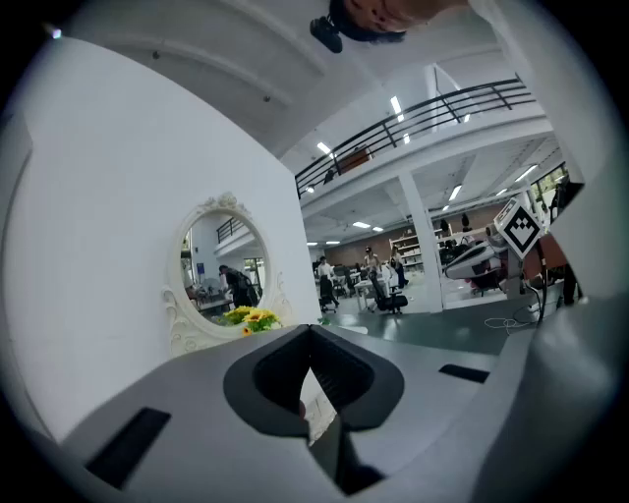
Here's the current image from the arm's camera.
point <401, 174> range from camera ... 2.1 m
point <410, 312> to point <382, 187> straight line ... 2.5 m
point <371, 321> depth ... 2.6 m
